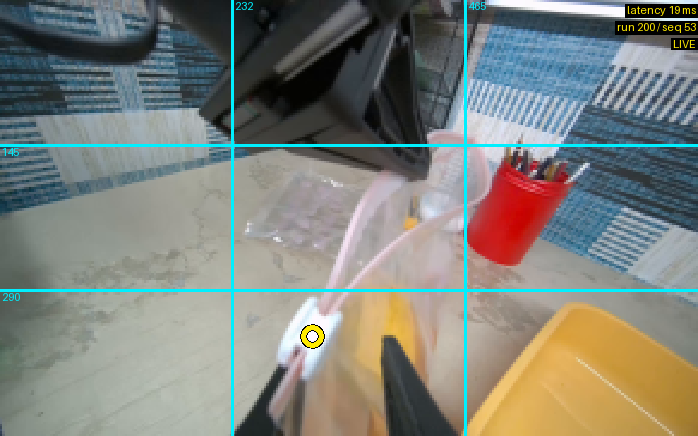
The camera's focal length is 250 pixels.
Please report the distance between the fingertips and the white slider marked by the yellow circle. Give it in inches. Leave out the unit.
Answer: 0.8
